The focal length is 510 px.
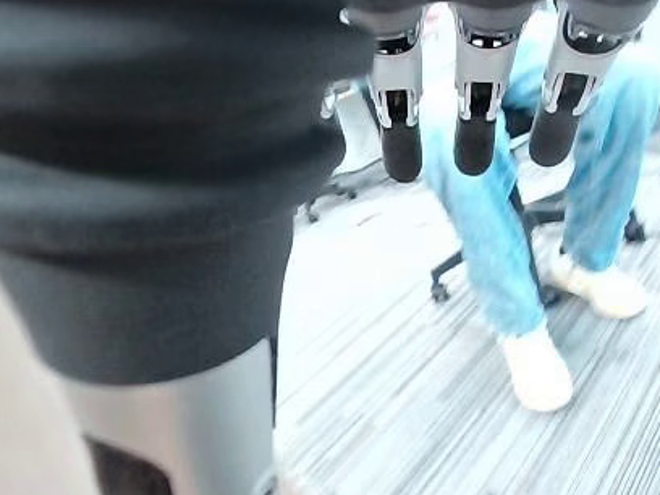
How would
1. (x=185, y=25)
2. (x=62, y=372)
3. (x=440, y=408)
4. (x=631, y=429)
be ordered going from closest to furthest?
(x=185, y=25), (x=62, y=372), (x=631, y=429), (x=440, y=408)

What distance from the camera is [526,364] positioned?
85.5cm

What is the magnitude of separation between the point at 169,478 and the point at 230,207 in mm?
44

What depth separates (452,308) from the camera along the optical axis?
1226 millimetres

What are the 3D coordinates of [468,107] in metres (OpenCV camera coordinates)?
(0.047, -0.047, 0.175)

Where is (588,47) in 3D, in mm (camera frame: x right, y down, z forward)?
(68, -52, 136)

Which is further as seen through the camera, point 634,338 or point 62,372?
point 634,338

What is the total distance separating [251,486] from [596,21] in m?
0.118

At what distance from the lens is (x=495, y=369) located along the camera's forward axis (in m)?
0.970

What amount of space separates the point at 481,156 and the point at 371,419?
0.896 meters

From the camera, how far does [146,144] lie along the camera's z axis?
58 millimetres

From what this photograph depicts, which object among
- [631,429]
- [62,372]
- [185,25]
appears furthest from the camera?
[631,429]

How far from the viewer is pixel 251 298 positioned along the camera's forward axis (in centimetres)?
7.3

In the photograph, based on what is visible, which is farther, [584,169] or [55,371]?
[584,169]

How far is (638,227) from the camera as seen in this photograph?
1.154m

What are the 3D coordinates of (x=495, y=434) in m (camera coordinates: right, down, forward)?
(0.288, 0.324, 0.838)

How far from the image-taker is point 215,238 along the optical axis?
0.065 meters

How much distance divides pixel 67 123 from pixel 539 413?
3.020ft

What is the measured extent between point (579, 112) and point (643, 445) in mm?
724

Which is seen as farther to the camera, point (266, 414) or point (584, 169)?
point (584, 169)

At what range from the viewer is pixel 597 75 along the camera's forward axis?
0.483ft

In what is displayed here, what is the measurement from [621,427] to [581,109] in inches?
29.58

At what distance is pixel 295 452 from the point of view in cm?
103.6
